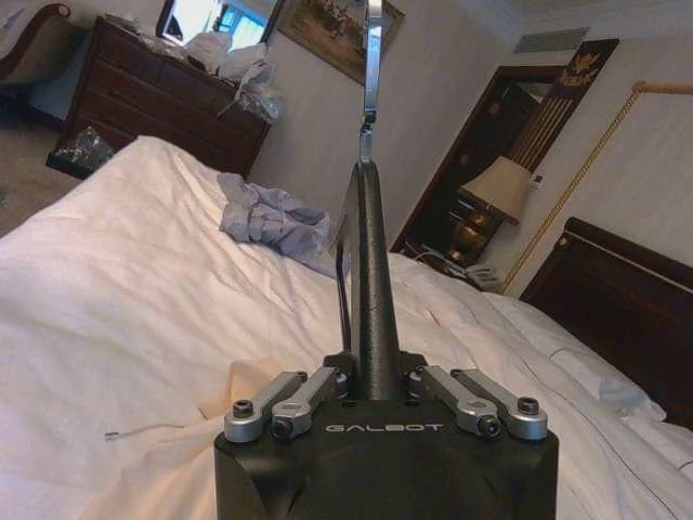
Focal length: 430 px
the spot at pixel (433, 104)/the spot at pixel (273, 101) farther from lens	The spot at pixel (433, 104)
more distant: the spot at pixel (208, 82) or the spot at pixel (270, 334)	The spot at pixel (208, 82)
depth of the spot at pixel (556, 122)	2.8m
